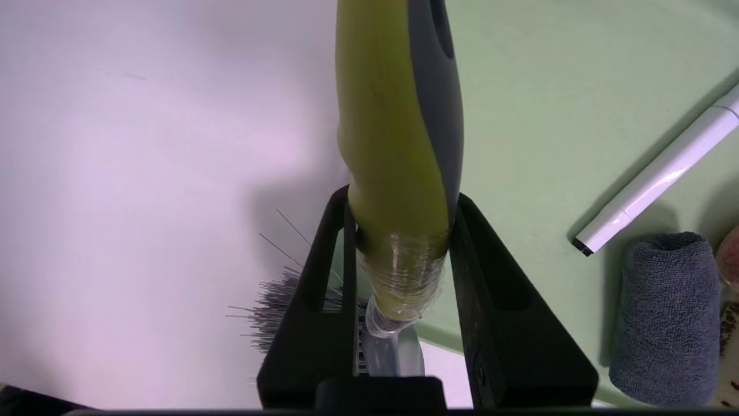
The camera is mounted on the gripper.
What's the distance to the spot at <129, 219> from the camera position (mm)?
Seen from the camera, the spot at <129, 219> lies at a depth of 248 millimetres.

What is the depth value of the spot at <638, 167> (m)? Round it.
The camera sees the spot at <638, 167> at a depth of 0.25 metres.

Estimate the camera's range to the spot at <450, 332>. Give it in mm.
From the lens, the spot at <450, 332> is about 280 millimetres away.

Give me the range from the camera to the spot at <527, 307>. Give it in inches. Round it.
The spot at <527, 307> is at a depth of 3 inches.

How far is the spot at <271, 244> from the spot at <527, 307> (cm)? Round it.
Measured point to point, the spot at <271, 244> and the spot at <527, 307> are 21 centimetres apart.

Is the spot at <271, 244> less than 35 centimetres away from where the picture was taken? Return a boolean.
true

